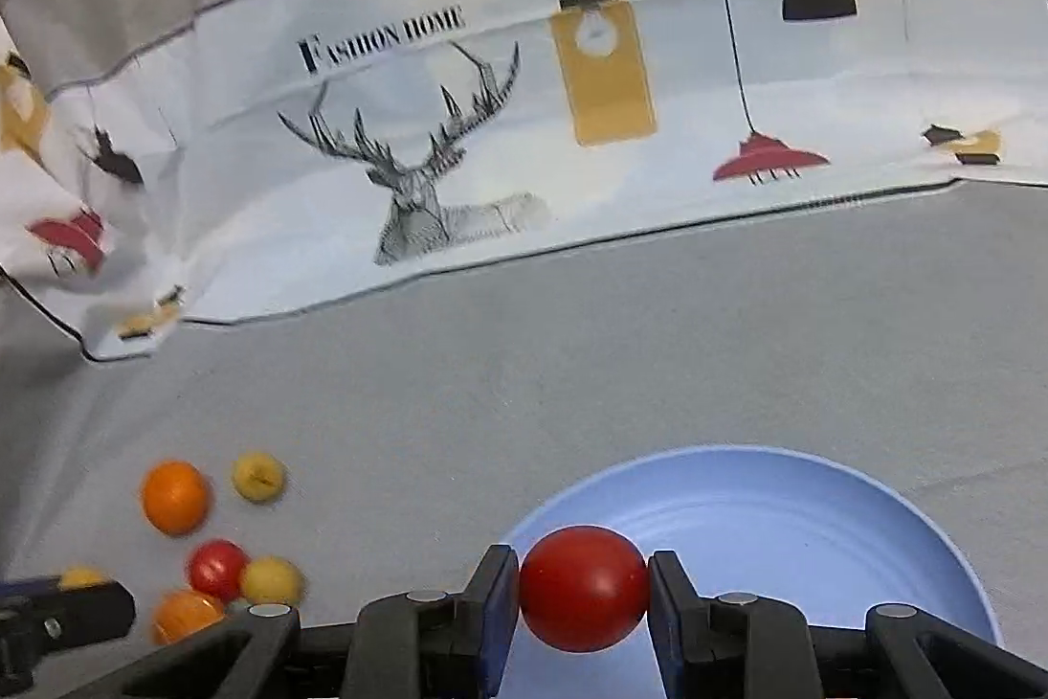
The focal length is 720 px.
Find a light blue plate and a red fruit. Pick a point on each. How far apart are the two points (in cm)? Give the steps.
Light blue plate: at (792, 513), depth ~ 27.5 cm
Red fruit: at (584, 587), depth ~ 13.2 cm
Gap in the image plane ~ 8.4 cm
Depth gap = 27.5 - 13.2 = 14.3 cm
Distance = sqrt(gap in the image plane**2 + depth gap**2) = sqrt(8.4**2 + 14.3**2) = 16.6 cm
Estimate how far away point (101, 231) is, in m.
0.45
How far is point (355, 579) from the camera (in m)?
0.31
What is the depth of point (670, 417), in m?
0.34
